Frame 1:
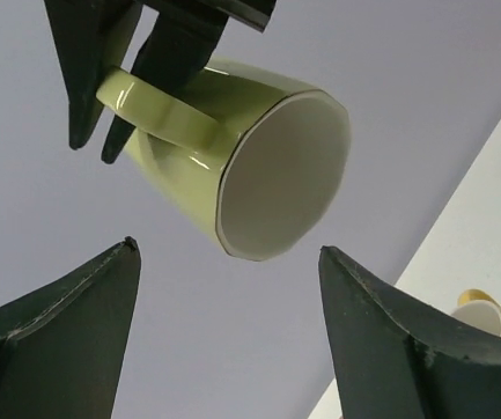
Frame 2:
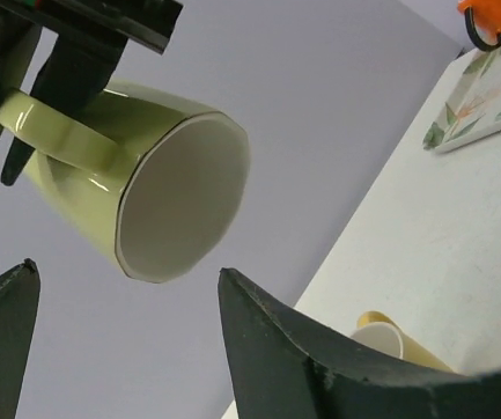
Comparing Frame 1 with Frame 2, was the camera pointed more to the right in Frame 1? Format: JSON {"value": "no"}
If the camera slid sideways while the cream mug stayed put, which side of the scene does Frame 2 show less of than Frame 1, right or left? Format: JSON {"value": "left"}
